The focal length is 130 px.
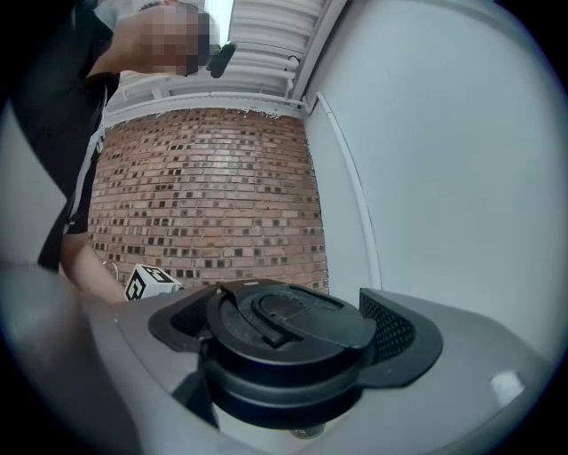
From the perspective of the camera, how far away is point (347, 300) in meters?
0.638

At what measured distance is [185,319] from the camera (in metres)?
0.054

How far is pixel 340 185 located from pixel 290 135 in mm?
727

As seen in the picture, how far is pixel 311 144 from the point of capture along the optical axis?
1.054m

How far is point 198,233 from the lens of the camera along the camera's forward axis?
2.291 ft

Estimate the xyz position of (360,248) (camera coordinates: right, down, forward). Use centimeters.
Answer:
(35.4, 12.0, 58.8)

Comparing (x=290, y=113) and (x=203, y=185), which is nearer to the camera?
(x=203, y=185)

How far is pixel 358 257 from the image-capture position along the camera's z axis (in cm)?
59.6

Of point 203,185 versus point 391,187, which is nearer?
point 391,187

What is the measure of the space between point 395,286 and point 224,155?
121.8 cm

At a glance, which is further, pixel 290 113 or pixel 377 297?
pixel 290 113

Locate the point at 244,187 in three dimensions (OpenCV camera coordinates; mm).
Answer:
(-275, -237, 846)

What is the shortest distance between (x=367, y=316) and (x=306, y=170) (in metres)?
1.068

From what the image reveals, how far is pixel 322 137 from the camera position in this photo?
35.17 inches

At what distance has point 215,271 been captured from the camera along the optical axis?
0.673 m

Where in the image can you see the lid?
(288, 333)

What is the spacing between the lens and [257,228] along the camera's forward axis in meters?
0.801

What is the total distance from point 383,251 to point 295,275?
51.1cm
